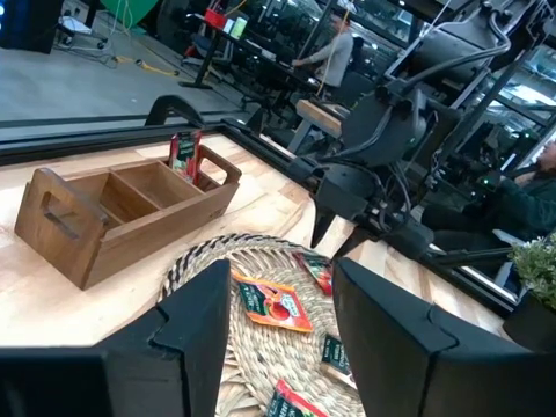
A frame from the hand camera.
* **forward distance from the gripper tips along the gripper's axis to the red tea sachet at (x=272, y=305):** 22 cm.
* **the wooden compartment tray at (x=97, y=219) lateral displacement relative to the gripper:** Left 12 cm.
* **Up or down in image to aim the gripper at the red tea sachet at (x=272, y=305):** Down.
* **jaw tips to the wooden compartment tray forward along the gripper's axis:** 14 cm.
